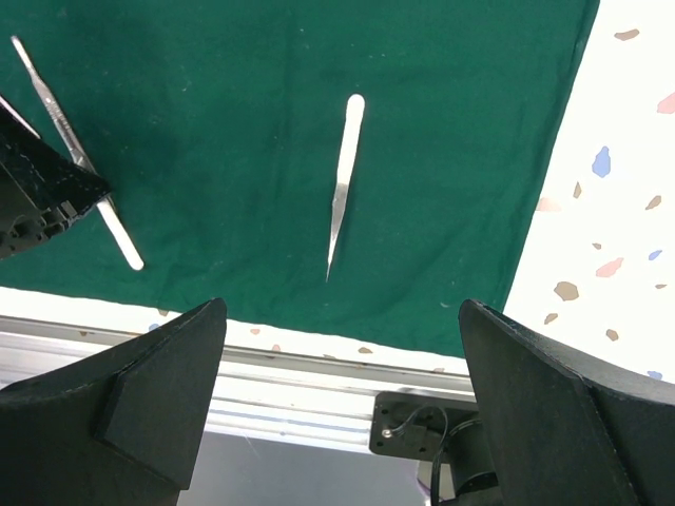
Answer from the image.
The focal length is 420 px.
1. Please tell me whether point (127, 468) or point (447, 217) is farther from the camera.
Point (447, 217).
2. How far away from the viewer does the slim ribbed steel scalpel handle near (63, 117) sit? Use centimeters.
29.9 cm.
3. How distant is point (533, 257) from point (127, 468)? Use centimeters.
30.0 cm.
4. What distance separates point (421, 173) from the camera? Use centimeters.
29.2 cm.
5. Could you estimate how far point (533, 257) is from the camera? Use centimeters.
31.4 cm.
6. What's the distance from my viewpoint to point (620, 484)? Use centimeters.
6.6 cm.
